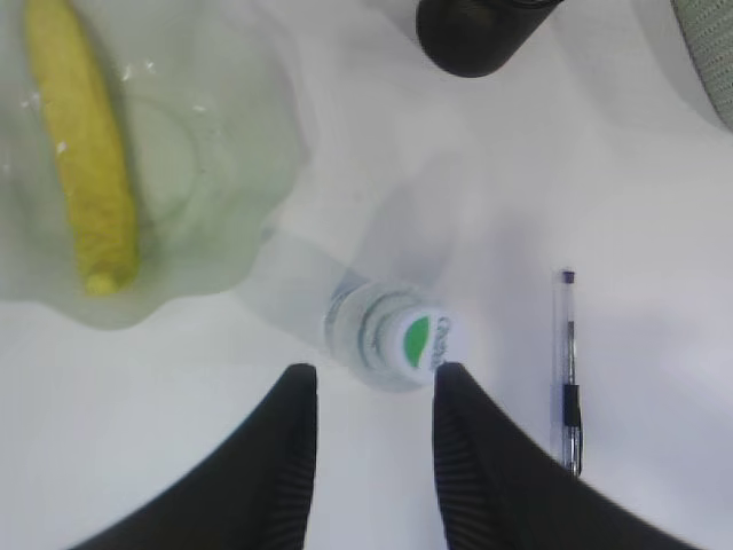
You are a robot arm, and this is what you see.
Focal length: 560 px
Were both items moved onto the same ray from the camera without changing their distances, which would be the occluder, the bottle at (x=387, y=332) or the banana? The bottle
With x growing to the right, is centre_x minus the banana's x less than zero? No
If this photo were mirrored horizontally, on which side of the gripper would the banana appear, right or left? Right
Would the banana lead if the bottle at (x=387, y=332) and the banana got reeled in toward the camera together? No
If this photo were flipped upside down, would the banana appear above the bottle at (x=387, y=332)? No
